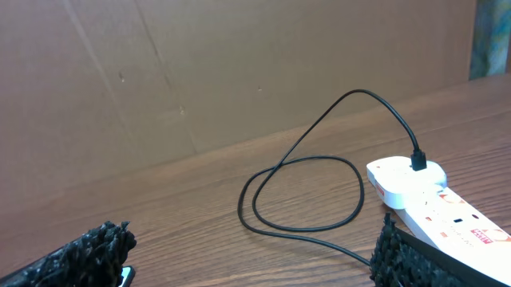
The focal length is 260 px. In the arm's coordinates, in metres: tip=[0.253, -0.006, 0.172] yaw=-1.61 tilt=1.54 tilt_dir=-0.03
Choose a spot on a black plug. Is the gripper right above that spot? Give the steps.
Black plug: at (417, 158)
Where the gripper would land: below the image
Gap right in the image ≈ 0.154 m
Gap up in the image ≈ 0.177 m
Image right, in the arm's axes = (cos(yaw), sin(yaw)) = (cos(-1.61), sin(-1.61)) = (-0.039, -0.999)
Image up, in the arm's axes = (-sin(yaw), cos(yaw)) = (0.999, -0.039)
Move = gap right * image right + gap up * image up = 0.154 * (-0.039, -0.999) + 0.177 * (0.999, -0.039) = (0.171, -0.161) m
Goal = tip + move = (0.253, -0.006) + (0.171, -0.161) = (0.424, -0.167) m
Length of the move = sqrt(0.171^2 + (-0.161)^2) = 0.235 m
Lined up (within 0.02 m)? 0.235 >= 0.02, so no
